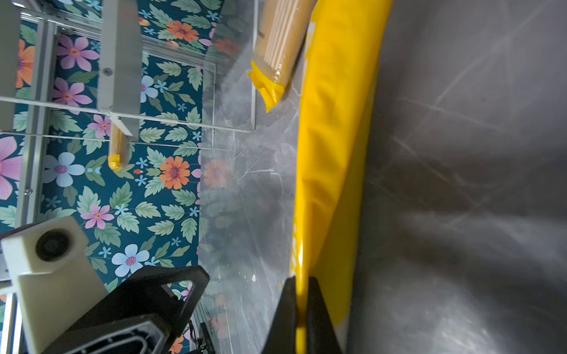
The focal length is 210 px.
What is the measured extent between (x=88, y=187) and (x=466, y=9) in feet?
2.826

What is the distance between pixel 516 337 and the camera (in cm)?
7.2

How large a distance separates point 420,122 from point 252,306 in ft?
0.947

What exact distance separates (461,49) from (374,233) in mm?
96

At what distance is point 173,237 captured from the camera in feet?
2.474

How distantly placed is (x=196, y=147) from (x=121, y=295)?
2.112ft

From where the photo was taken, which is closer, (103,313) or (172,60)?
(103,313)

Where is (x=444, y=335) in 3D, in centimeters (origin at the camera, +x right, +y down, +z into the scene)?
(7.1, 6.6, 9.3)

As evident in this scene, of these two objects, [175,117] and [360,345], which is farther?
[175,117]

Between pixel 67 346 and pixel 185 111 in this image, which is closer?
pixel 67 346

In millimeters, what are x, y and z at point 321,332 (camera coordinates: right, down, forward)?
(11, 42, 63)

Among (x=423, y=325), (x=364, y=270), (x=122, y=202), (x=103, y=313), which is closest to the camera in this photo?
(x=423, y=325)

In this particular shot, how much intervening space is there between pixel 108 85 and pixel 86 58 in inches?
25.25

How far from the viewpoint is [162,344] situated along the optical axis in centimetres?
15.1

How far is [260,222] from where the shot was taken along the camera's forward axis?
0.275 metres

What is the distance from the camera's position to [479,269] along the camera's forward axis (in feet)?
0.266

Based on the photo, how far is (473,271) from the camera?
0.083 m

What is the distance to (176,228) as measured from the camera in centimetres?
75.9

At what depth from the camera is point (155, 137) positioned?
2.423ft

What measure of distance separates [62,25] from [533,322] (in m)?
0.982

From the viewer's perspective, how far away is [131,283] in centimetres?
19.7

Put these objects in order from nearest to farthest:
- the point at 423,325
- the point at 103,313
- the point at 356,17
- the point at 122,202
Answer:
the point at 356,17 < the point at 423,325 < the point at 103,313 < the point at 122,202

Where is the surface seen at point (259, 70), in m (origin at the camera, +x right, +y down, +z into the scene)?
(-0.024, -0.102, 0.217)
